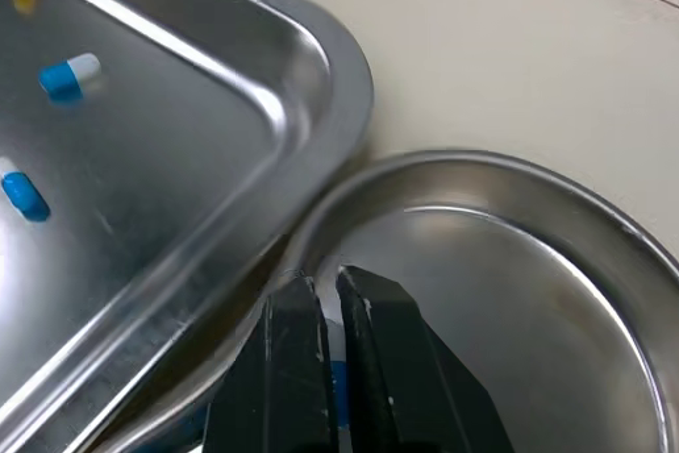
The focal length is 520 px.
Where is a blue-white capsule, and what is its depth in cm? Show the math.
Location: (62, 78)
Edge pixels: (44, 88), (100, 67)
Apparent size = sqrt((100 - 44)^2 + (88 - 67)^2) = 60 px
Actual size: about 2.1 cm
Distance from the camera = focal length * actual size / apparent size = 520 * 2.1 / 60 = 18.2 cm
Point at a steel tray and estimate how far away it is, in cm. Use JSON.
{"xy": [7, 333], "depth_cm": 13.6}
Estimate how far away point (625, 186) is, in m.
0.163
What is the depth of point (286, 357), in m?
0.071
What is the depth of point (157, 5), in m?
0.189
